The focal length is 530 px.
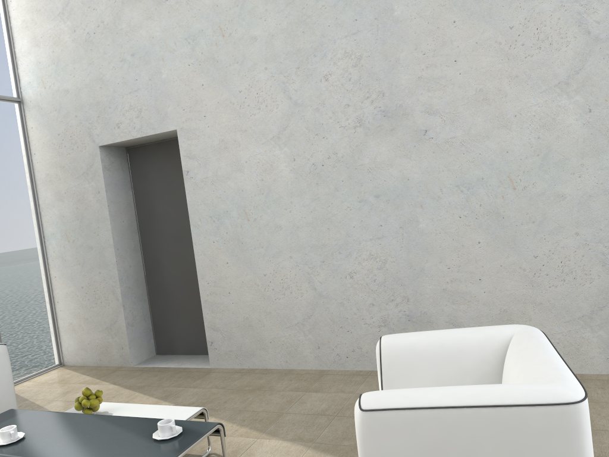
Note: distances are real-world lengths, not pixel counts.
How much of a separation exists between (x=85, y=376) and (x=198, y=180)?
2136 millimetres

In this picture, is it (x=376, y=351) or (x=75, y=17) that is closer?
(x=376, y=351)

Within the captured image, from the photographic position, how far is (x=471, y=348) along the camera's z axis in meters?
2.22

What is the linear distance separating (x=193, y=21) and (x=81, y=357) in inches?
134

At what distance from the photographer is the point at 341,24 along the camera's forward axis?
3858mm

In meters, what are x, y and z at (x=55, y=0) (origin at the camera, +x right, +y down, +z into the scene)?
(-2.34, -2.13, 4.94)

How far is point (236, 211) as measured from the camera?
4376mm

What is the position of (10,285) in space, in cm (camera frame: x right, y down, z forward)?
(-277, 54, 497)

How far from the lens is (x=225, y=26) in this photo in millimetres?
4245

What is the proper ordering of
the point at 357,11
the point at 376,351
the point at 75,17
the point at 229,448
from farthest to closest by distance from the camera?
the point at 75,17 > the point at 357,11 > the point at 229,448 > the point at 376,351

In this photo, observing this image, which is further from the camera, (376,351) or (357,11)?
(357,11)

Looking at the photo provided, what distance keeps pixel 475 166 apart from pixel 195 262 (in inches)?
108

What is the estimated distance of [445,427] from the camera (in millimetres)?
1604

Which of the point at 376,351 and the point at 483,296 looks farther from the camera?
the point at 483,296

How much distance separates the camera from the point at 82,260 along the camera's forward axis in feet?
16.9

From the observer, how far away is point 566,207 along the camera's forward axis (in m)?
3.39

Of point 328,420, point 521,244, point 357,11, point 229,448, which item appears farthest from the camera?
point 357,11

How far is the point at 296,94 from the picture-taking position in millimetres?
4056

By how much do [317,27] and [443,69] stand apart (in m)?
1.01

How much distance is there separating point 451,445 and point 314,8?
3293mm

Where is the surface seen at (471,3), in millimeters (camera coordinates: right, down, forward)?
(1107, -1485, 3488)

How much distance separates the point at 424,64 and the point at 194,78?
191 cm

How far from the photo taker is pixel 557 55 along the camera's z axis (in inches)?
131
